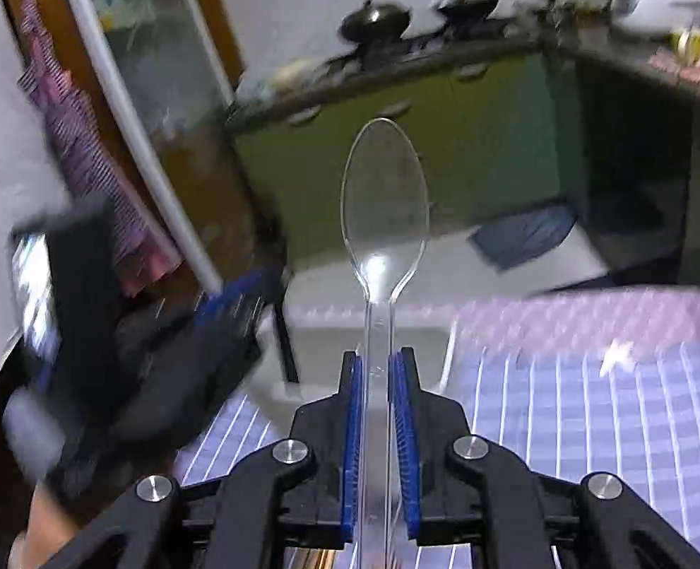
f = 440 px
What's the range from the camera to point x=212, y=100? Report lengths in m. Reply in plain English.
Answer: Point x=212, y=100 sits about 1.61 meters away.
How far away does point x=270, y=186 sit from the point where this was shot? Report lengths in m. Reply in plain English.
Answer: Approximately 1.78 meters.
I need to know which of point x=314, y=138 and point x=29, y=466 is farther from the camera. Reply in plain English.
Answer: Point x=314, y=138 is more distant.
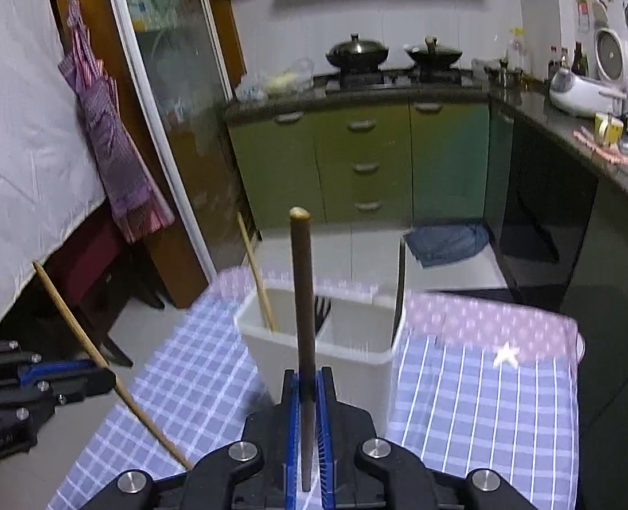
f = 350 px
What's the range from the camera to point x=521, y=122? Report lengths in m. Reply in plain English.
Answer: Point x=521, y=122 sits about 1.13 meters away.
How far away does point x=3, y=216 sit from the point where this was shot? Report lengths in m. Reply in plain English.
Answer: Approximately 0.74 meters.
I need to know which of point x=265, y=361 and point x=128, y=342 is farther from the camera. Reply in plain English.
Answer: Point x=128, y=342 is more distant.
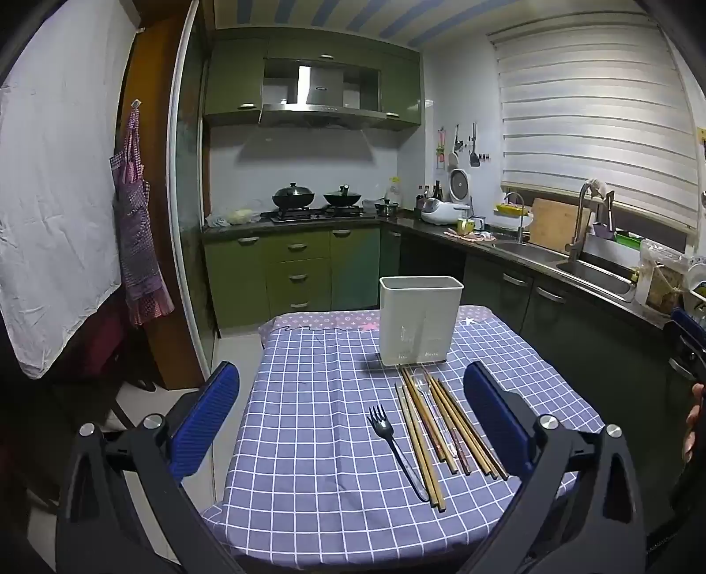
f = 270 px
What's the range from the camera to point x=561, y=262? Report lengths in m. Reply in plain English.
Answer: Point x=561, y=262 sits about 0.97 meters away.
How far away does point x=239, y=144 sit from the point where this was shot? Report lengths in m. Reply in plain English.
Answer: Approximately 1.89 meters.
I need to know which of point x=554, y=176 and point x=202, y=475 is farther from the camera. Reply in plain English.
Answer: Point x=554, y=176 is more distant.
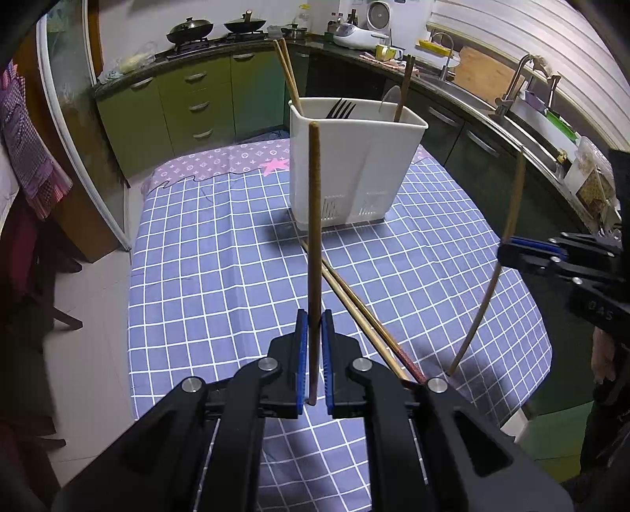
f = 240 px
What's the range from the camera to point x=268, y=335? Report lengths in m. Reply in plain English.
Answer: Point x=268, y=335 sits about 0.24 meters away.
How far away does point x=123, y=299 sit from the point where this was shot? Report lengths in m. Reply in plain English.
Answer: Approximately 0.94 meters.
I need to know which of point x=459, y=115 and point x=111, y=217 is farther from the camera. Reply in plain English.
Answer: Point x=111, y=217 is more distant.
